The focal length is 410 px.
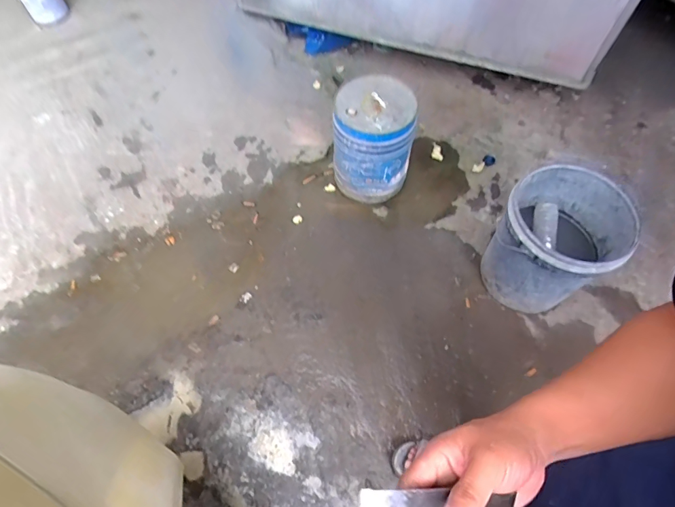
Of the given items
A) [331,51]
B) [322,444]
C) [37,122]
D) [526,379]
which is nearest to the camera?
[322,444]

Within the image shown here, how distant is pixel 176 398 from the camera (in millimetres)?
1198

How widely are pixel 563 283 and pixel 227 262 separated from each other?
1041 mm

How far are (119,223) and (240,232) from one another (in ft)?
1.45

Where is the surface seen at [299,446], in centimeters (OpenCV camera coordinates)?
(-10.2, 52.3, 112.1)

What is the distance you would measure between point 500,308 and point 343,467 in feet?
2.25

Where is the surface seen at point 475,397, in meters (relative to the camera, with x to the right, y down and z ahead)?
(0.402, 0.420, 1.202)

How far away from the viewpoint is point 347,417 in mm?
1157

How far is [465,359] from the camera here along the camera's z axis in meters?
1.26

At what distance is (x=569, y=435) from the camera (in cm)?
33.8

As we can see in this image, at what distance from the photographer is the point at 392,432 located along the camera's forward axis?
3.743 feet

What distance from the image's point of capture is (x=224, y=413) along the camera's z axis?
46.07 inches

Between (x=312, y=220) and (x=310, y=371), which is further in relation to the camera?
(x=312, y=220)

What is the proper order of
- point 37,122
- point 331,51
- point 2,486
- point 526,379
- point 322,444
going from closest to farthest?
point 2,486, point 322,444, point 526,379, point 37,122, point 331,51

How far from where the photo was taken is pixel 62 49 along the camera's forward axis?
1670 millimetres

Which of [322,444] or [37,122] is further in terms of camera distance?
[37,122]

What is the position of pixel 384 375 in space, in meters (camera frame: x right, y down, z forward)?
(0.138, 0.357, 1.211)

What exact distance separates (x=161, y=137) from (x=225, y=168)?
0.29m

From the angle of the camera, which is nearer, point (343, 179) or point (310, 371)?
point (310, 371)

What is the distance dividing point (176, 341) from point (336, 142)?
81.4 cm

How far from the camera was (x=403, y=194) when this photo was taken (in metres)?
1.58

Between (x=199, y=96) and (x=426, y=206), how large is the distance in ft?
3.33

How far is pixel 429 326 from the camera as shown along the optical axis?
4.293ft
